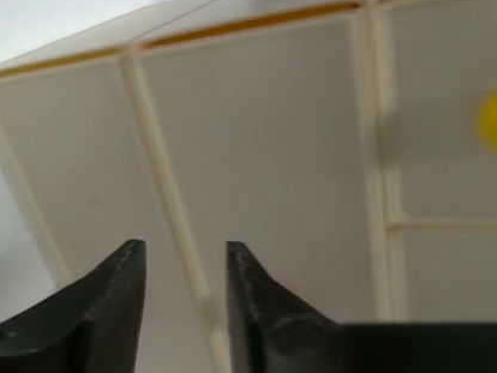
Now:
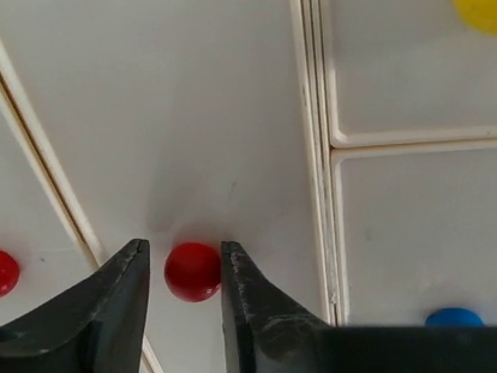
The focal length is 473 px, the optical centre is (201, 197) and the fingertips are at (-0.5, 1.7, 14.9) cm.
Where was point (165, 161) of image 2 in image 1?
[266, 231]
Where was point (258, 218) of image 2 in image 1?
[331, 280]
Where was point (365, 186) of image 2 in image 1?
[420, 257]
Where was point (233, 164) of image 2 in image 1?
[315, 235]
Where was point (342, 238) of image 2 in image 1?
[404, 298]
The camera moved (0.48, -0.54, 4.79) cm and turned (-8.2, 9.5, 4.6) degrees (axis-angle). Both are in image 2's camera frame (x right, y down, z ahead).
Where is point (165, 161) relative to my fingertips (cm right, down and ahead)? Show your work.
Match in image 1: (266, 231)
Lens distortion: small
Corrected for the turn = (266, 231) rotated by (8.2, -9.5, -4.6) degrees = (187, 161)
Disparity in x = 187 − 165 = 22 px
Pixels from centre = 187 − 201 = -14 px
Depth = (focal length × move right − pixels from centre × move ahead) / disparity = (473 × 0.48 − (-14) × 4.79) / 22 = (227.04 − (-67.06)) / 22 = 294.1 / 22 = 13.4 cm
Right of the camera = (x − centre x) × depth / focal length = (165 − 201) × 13.4 / 473 = -1.0 cm
Down from the camera = (y − centre y) × depth / focal length = (161 − 197) × 13.4 / 473 = -1.0 cm
Offset = (right, down, depth) − fingertips = (-1.0, -1.0, 13.4) − (-0.5, 1.7, 14.9) = (-0.5, -2.7, -1.5) cm
Would closing now pinch that exact spot? no
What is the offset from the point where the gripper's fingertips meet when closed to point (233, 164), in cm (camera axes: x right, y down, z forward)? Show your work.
Match in image 1: (315, 235)
Lens distortion: small
Corrected for the turn = (315, 235) rotated by (8.2, -9.5, -4.6) degrees = (234, 161)
Disparity in y = 161 − 164 = -3 px, too small to triangulate
Depth ≈ 13.0 cm
Right of the camera = (x − centre x) × depth / focal length = (233 − 201) × 13.0 / 473 = 0.9 cm
Down from the camera = (y − centre y) × depth / focal length = (164 − 197) × 13.0 / 473 = -0.9 cm
Offset = (right, down, depth) − fingertips = (0.9, -0.9, 13.0) − (-0.5, 1.7, 14.9) = (1.4, -2.6, -1.9) cm
Would closing now pinch that exact spot? no
